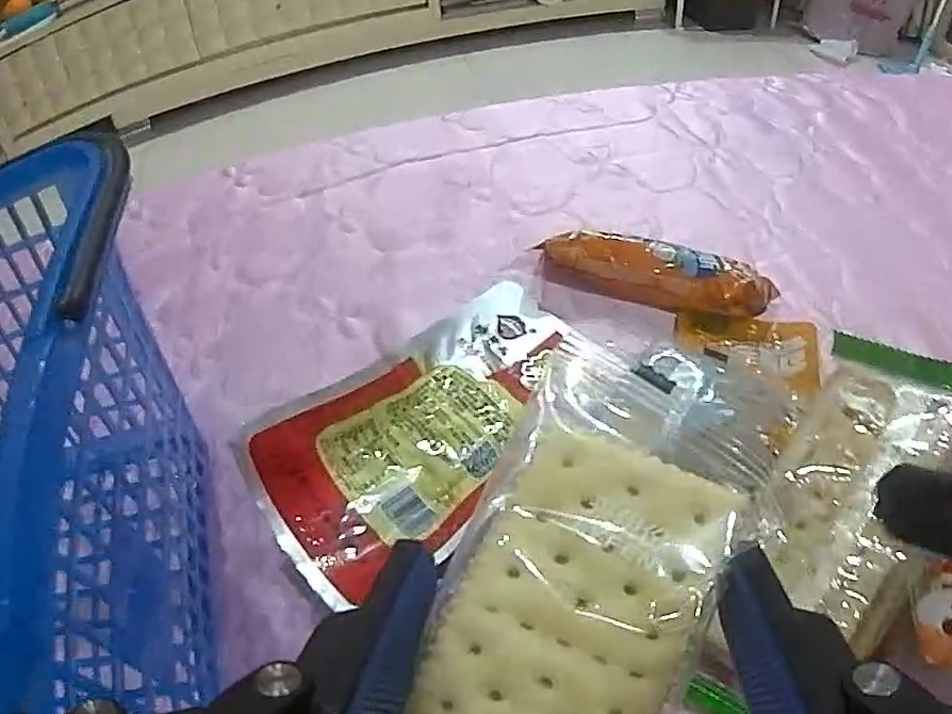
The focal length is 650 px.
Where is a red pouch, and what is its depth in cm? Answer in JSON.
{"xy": [381, 476], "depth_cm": 22.1}
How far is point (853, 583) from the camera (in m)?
0.170
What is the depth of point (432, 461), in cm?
22.8
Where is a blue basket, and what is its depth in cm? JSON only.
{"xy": [82, 221], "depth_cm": 13.0}
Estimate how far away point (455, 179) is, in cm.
34.3
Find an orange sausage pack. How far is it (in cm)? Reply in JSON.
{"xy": [658, 274], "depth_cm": 26.9}
